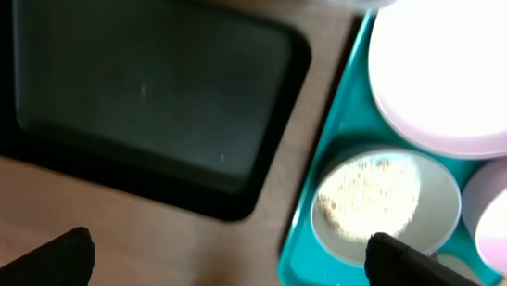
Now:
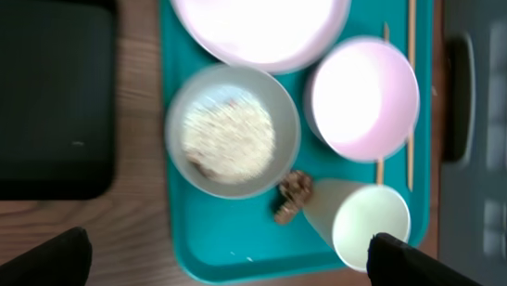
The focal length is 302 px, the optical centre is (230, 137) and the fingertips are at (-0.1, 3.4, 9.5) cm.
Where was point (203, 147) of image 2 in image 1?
[339, 198]
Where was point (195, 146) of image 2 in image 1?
[331, 195]
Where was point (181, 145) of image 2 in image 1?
[319, 189]
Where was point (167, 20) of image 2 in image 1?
[351, 64]
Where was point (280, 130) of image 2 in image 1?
[425, 210]
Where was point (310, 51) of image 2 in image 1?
[491, 144]
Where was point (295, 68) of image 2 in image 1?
[465, 155]
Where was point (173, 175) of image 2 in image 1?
[300, 209]
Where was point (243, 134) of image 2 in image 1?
[384, 200]
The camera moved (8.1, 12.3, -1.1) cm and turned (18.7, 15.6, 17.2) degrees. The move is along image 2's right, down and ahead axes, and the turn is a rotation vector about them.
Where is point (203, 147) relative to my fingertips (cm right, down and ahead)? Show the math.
Same point in image 1: (339, 198)
Lens distortion: small
With the camera's turn undone = (339, 198) rotated by (-18.7, -15.6, -17.2) degrees = (288, 276)
Disparity in y = 276 − 147 = 129 px
Pixels from centre = 276 − 137 = 139 px
Depth = (focal length × move down − pixels from centre × move ahead) ÷ disparity = (302 × 12.3 − 139 × (-1.1)) ÷ 129 = (3714.6 − (-152.9)) ÷ 129 = 3867.5 ÷ 129 = 30.0 cm
Right of the camera = (x − centre x) × depth ÷ focal length = (203 − 230) × 30.0 ÷ 302 = -2.7 cm
Down from the camera = (y − centre y) × depth ÷ focal length = (147 − 137) × 30.0 ÷ 302 = 1.0 cm
From the fingertips = (right, down, depth) − fingertips = (-2.7, 1.0, 30.0) − (-0.1, 3.4, 9.5) = (-2.6, -2.4, 20.5) cm
If I closed now, would that point be between the fingertips? no
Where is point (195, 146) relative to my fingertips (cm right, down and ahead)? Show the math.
Same point in image 1: (331, 195)
Lens distortion: small
With the camera's turn undone = (331, 195) rotated by (-18.7, -15.6, -17.2) degrees = (280, 276)
Disparity in y = 276 − 146 = 130 px
Pixels from centre = 276 − 137 = 139 px
Depth = (focal length × move down − pixels from centre × move ahead) ÷ disparity = (302 × 12.3 − 139 × (-1.1)) ÷ 130 = (3714.6 − (-152.9)) ÷ 130 = 3867.5 ÷ 130 = 29.8 cm
Right of the camera = (x − centre x) × depth ÷ focal length = (195 − 230) × 29.8 ÷ 302 = -3.5 cm
Down from the camera = (y − centre y) × depth ÷ focal length = (146 − 137) × 29.8 ÷ 302 = 0.9 cm
From the fingertips = (right, down, depth) − fingertips = (-3.5, 0.9, 29.8) − (-0.1, 3.4, 9.5) = (-3.4, -2.5, 20.3) cm
If I closed now, would that point be between the fingertips? no
